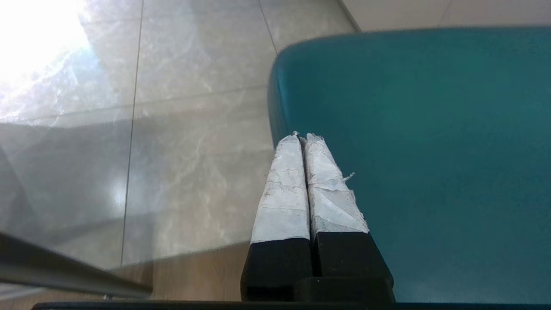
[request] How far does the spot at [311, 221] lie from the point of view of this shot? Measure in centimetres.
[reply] 9.2 cm.
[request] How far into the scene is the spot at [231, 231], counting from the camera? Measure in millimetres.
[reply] 835 mm.
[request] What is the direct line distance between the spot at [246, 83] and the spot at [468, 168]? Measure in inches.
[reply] 41.3 in.
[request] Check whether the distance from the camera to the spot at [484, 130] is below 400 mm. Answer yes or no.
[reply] Yes.
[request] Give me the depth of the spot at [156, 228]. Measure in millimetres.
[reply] 834 mm.
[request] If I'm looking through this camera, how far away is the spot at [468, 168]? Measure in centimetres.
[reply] 22.4 cm.
